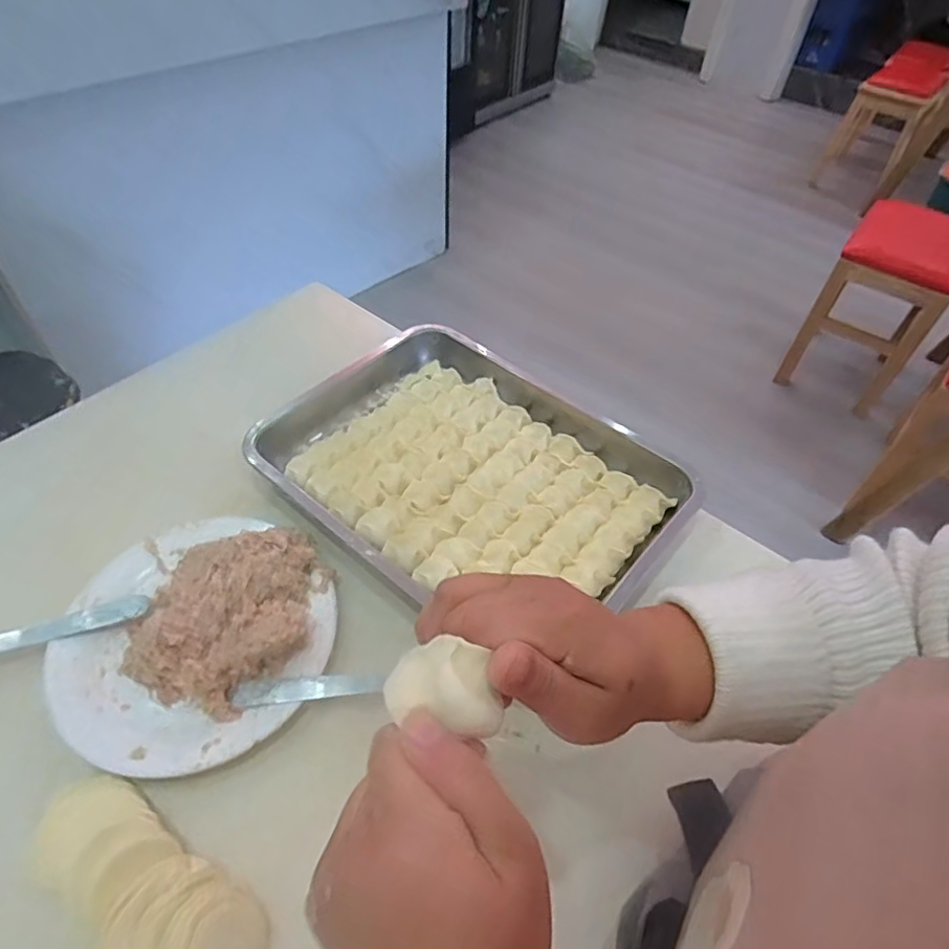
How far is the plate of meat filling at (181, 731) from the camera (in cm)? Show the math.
Edge pixels: (45, 649), (333, 647)
Physical span ≈ 23.9 cm
Span in the image = sqrt((333 - 45)^2 + (649 - 647)^2) = 288 px
Focal length ≈ 600 px
Distance = focal length * physical span / span in the image = 600 * 23.9 / 288 = 49.8 cm
